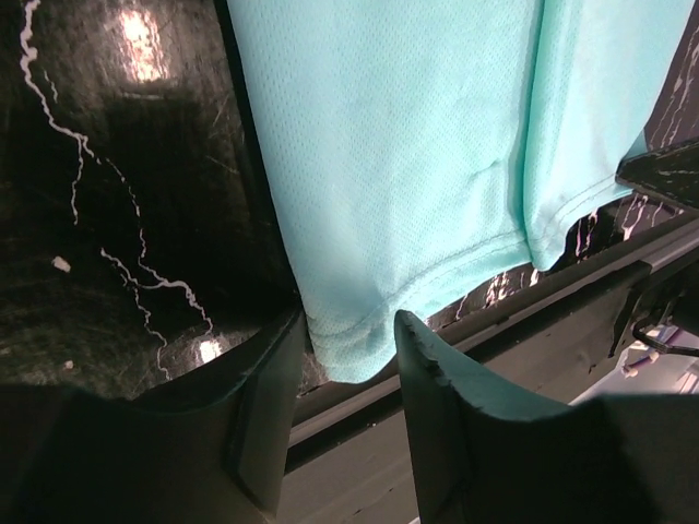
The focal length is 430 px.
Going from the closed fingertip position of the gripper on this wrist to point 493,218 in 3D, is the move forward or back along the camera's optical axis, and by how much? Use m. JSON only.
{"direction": "forward", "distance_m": 0.032}

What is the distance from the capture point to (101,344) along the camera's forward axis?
0.12 metres

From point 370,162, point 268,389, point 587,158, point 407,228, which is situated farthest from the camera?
point 587,158

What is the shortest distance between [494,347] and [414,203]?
14.4cm

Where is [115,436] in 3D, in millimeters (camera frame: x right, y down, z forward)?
(-23, 16, 40)

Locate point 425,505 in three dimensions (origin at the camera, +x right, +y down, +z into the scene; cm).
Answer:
(1.5, 5.0, 8.7)

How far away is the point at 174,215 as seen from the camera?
0.367 ft

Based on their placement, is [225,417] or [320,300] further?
[320,300]

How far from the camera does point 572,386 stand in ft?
1.18

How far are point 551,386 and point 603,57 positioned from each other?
0.24 metres

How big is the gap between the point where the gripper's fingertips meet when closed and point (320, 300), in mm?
12

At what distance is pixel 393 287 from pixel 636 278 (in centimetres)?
27.7

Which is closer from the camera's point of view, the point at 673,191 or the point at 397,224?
the point at 397,224

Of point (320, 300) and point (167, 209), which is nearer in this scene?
point (167, 209)

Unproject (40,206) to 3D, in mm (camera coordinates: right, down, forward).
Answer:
(-69, -13, 94)

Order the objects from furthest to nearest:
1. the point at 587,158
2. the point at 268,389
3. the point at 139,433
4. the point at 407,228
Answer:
the point at 587,158 → the point at 407,228 → the point at 268,389 → the point at 139,433

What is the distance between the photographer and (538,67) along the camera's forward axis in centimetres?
15.7

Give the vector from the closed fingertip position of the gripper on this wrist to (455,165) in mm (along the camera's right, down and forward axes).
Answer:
(40, -56, 5)

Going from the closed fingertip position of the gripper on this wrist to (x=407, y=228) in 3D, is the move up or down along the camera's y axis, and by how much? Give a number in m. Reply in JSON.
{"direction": "up", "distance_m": 0.033}

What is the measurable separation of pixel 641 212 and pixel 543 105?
0.18 m

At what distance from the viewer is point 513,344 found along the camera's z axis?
265 millimetres

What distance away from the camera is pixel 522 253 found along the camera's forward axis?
0.20 metres

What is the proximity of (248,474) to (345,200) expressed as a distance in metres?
0.08

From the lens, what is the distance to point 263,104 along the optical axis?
10.8 cm

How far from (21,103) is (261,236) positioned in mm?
64

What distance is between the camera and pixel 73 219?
9.9cm

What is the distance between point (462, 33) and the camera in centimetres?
13.1
